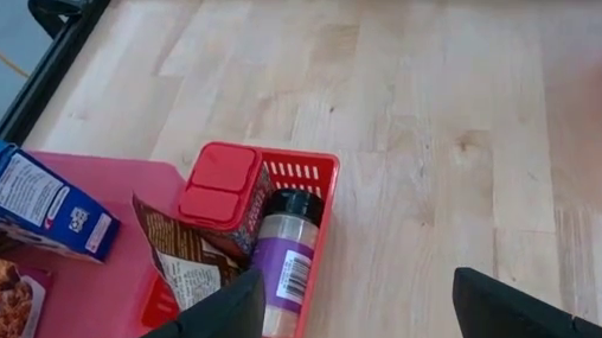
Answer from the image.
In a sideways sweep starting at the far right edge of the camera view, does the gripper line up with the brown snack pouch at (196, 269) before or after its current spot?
after
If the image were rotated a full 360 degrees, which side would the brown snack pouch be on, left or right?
left
